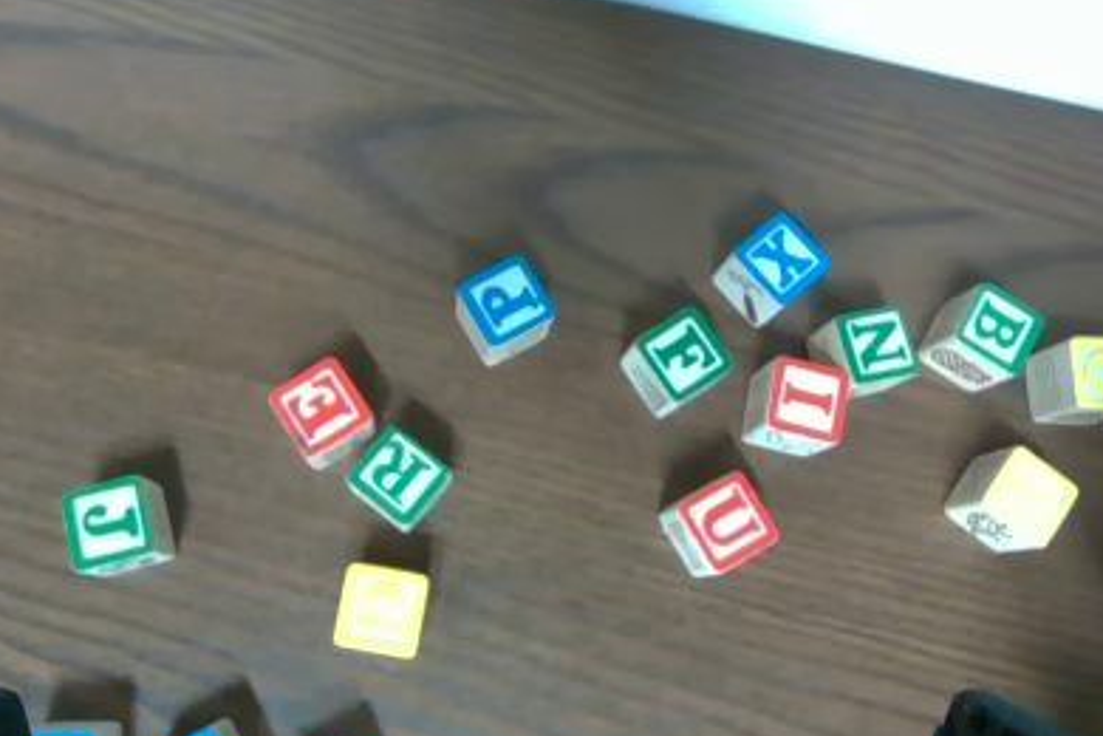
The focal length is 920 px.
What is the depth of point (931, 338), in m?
0.39
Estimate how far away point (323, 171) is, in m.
0.40
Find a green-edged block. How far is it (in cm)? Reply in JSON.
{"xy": [397, 476], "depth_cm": 34.4}
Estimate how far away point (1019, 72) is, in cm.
41.7
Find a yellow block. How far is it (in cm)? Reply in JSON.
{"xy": [386, 593], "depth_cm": 33.5}
